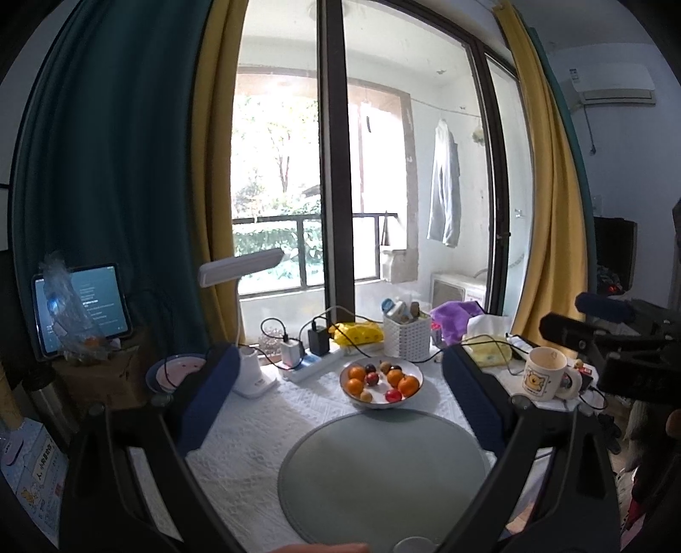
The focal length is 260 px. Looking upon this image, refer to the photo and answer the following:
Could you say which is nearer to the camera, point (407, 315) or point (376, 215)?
point (407, 315)

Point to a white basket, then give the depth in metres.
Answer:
(407, 336), 0.583 metres

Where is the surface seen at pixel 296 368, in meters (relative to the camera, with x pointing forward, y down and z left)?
(0.577, 0.218, 0.099)

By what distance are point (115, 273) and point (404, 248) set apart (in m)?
2.302

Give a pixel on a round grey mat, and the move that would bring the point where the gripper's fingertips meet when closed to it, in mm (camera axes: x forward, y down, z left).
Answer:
(383,477), offset (161, 259, -65)

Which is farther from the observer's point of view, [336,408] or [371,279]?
[371,279]

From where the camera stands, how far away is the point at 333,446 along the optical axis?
1.192 feet

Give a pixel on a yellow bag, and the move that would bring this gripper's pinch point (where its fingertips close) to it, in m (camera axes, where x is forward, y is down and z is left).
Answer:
(358, 332), offset (0.550, 0.117, -0.051)

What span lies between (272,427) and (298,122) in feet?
2.620

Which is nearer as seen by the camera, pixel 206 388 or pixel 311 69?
pixel 206 388

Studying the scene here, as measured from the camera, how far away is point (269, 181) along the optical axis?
723 mm

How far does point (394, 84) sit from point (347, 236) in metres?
1.219

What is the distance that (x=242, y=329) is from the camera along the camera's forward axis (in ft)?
1.918

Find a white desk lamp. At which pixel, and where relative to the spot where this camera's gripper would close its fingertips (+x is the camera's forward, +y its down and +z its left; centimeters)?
(251, 374), offset (40.9, 19.2, 19.8)

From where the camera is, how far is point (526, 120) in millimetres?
1203

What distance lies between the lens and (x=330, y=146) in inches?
25.66

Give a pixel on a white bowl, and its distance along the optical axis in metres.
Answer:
[411,369], 0.548 metres

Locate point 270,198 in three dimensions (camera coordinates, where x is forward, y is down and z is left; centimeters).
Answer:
(73.8, -23.0, 20.4)

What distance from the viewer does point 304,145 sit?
71.8cm

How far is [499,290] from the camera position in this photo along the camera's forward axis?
1105 mm

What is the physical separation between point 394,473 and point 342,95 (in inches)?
34.80

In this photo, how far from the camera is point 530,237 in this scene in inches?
39.83

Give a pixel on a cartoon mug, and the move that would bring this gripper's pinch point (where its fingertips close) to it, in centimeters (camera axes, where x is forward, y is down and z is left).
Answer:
(545, 374), offset (22.6, 15.7, -39.7)
